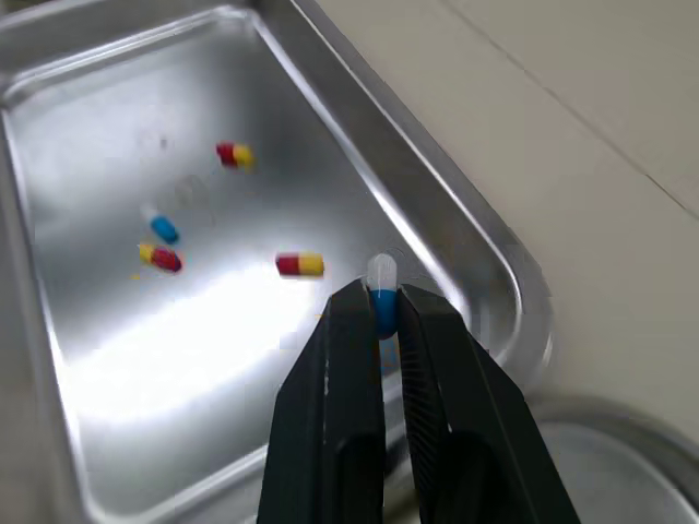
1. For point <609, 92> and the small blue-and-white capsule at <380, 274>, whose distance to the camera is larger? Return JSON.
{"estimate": "point <609, 92>"}
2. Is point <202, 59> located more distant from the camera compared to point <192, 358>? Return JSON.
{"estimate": true}
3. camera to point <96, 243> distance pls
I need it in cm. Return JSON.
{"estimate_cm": 20.0}
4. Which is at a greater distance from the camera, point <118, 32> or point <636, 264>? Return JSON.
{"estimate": "point <118, 32>"}
